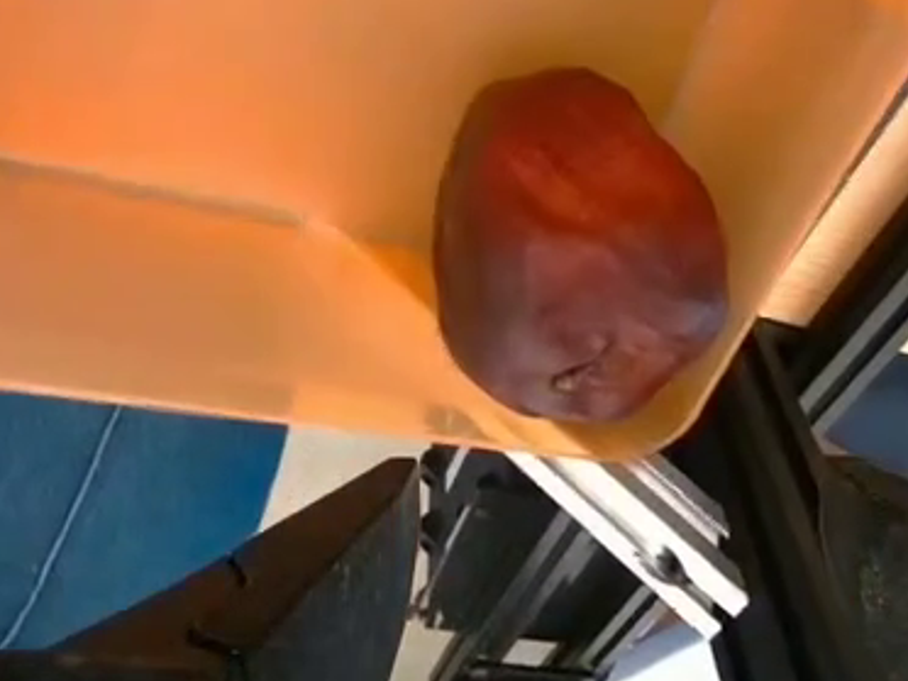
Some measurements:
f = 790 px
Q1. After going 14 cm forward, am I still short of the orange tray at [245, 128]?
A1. No

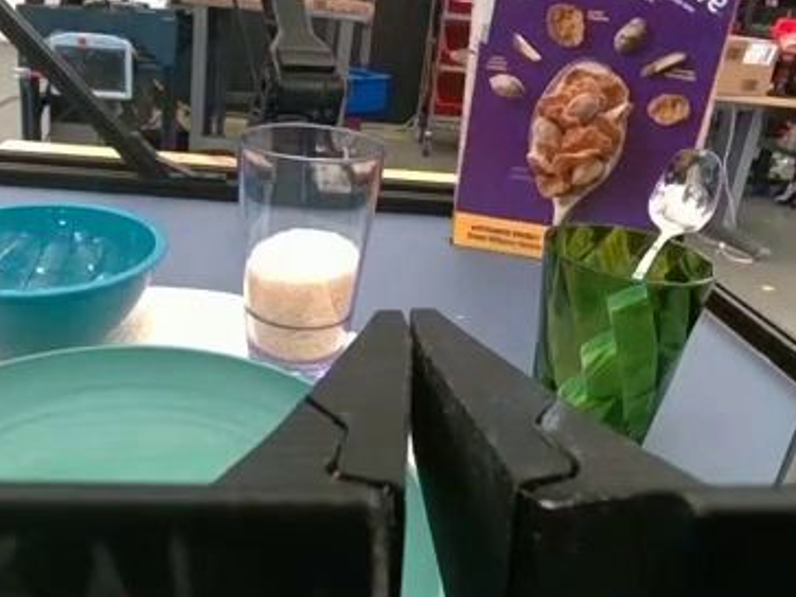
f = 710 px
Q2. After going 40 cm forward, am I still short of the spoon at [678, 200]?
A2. No

